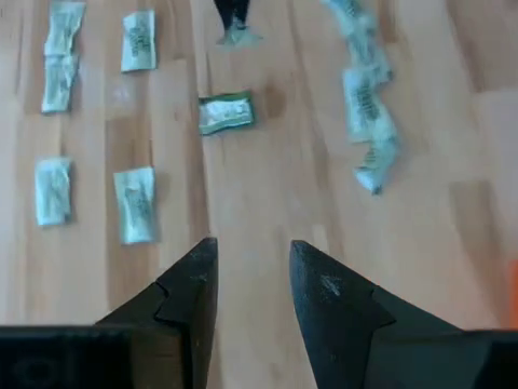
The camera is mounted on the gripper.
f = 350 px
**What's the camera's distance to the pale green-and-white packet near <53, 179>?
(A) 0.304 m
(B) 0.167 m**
A

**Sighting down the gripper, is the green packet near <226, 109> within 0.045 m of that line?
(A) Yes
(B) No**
A

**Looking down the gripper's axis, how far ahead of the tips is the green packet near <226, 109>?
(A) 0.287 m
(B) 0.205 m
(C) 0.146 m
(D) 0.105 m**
B

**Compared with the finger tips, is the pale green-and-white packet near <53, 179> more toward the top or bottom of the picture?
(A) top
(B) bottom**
A

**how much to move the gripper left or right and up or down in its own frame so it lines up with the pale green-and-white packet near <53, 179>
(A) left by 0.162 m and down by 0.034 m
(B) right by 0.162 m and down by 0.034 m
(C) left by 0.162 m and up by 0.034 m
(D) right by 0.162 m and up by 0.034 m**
A

